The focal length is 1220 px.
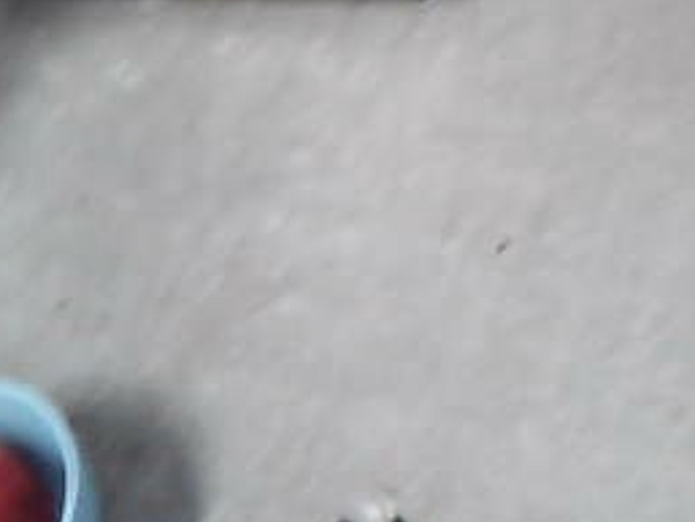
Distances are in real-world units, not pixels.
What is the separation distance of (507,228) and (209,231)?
0.138 m

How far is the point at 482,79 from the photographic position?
0.549 m

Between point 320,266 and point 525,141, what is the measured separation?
103mm

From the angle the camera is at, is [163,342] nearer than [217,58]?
Yes

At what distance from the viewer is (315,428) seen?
474 millimetres

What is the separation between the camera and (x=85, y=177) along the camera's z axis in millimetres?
597

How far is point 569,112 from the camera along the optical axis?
1.712ft

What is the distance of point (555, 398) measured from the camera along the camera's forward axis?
0.447m

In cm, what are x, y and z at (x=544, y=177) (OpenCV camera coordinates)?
(8.2, -3.5, 50.6)

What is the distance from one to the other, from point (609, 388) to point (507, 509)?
59 mm

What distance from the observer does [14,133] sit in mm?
633

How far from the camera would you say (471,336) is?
47.4cm

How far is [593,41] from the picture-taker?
0.539 meters

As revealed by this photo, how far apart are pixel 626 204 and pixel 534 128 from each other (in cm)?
6.0

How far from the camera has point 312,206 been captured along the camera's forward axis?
1.770ft

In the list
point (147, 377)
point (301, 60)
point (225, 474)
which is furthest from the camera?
point (301, 60)

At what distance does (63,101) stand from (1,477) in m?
0.250

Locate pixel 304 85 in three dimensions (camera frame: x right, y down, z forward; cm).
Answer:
(-2.0, -8.4, 58.4)

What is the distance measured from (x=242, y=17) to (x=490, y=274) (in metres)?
0.219

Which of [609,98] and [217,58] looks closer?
[609,98]

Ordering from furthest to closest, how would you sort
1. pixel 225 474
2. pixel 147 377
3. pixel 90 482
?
pixel 147 377, pixel 225 474, pixel 90 482

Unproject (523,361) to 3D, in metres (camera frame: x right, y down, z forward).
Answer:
(0.067, 0.038, 0.461)

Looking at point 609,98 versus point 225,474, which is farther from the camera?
point 609,98
